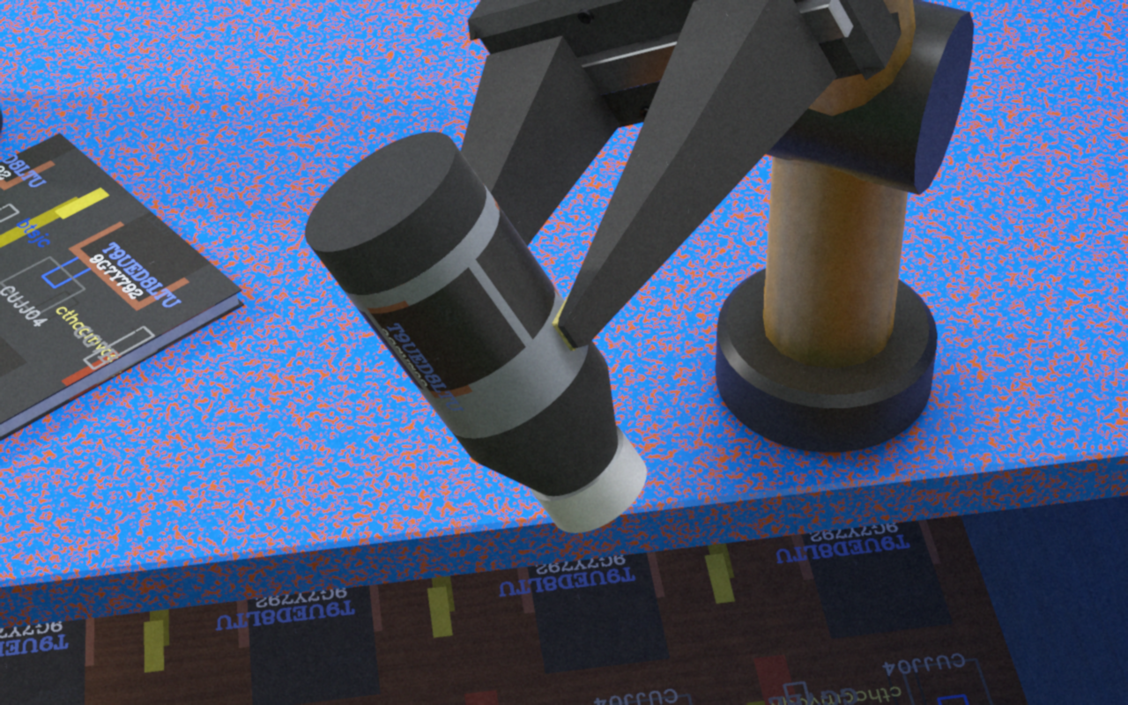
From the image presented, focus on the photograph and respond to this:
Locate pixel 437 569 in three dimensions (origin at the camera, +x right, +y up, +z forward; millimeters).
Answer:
(-54, -92, 959)

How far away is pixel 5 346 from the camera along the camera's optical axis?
1014 millimetres

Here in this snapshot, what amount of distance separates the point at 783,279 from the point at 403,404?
0.180 metres

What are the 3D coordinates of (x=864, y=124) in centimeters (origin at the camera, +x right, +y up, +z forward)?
(11.3, 8.6, 85.4)

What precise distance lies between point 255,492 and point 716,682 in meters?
0.955

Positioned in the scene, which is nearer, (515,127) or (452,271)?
(452,271)

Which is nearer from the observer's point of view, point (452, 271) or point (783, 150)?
point (452, 271)

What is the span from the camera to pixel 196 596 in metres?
0.949

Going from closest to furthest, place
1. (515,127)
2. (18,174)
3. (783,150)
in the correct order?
(515,127)
(783,150)
(18,174)

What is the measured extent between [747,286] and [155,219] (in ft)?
0.945

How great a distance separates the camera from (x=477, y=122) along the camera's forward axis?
67.5cm

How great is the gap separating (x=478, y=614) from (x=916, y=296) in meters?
0.981

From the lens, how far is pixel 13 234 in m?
1.070

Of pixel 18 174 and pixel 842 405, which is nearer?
pixel 842 405

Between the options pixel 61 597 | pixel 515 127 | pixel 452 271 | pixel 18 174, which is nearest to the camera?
pixel 452 271

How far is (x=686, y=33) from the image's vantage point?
640 millimetres

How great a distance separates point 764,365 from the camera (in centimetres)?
96.1

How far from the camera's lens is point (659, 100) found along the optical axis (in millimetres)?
626

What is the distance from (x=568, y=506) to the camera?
612 mm

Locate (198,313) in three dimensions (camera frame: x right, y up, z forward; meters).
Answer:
(-0.166, 0.018, 1.028)

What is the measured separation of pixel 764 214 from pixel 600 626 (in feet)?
2.855

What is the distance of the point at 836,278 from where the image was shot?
924 mm
